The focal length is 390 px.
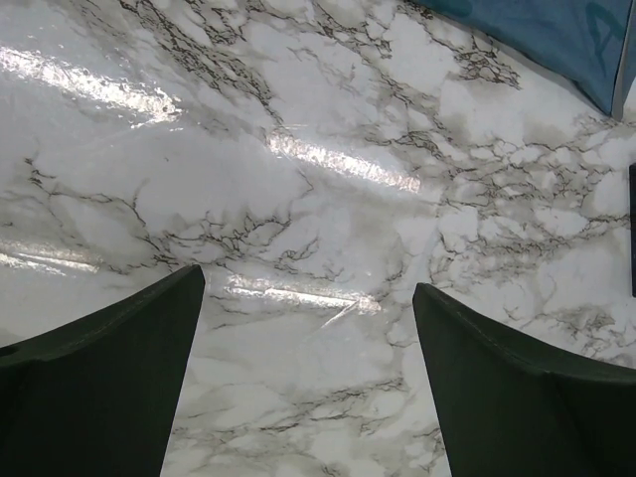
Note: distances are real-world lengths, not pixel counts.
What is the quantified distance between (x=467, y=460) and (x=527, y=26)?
0.299 metres

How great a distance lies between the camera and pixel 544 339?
396mm

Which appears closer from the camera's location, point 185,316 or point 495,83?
point 185,316

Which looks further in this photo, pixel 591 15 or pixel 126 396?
pixel 591 15

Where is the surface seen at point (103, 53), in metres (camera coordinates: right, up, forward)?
(-0.113, 0.099, 0.200)

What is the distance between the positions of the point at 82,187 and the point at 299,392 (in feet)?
0.664

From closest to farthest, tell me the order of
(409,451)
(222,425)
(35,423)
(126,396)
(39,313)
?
(35,423), (126,396), (39,313), (222,425), (409,451)

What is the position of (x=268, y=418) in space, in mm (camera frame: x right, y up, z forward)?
(-39, -132, 292)

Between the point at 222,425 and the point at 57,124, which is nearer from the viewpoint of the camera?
the point at 57,124

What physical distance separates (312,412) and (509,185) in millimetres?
249

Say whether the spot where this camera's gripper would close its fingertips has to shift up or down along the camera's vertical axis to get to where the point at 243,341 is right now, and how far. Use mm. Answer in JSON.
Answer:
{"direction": "down", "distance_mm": 49}

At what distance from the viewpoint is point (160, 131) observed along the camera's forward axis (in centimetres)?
21.9

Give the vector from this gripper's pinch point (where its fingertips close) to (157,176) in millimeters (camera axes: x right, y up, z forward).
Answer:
(-88, 57, 74)

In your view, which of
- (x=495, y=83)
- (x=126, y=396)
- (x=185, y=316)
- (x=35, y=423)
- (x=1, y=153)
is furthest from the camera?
(x=495, y=83)

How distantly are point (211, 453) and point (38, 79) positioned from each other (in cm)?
25.7

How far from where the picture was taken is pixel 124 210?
22.1 centimetres

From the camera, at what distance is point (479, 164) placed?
1.020ft

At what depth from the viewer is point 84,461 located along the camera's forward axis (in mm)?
79

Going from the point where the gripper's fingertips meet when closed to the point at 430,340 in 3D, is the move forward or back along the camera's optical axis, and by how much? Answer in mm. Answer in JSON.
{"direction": "back", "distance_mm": 24}

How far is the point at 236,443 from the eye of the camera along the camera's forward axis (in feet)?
0.937

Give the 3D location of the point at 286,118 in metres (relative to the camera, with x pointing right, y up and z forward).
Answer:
(-0.021, 0.078, 0.244)

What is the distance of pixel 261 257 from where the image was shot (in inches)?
10.22

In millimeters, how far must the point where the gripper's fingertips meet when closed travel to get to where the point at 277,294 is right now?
125

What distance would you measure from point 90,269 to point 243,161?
0.357 feet

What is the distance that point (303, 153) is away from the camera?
254 mm

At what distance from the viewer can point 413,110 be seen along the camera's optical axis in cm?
27.7

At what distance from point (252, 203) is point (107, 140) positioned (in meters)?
0.088
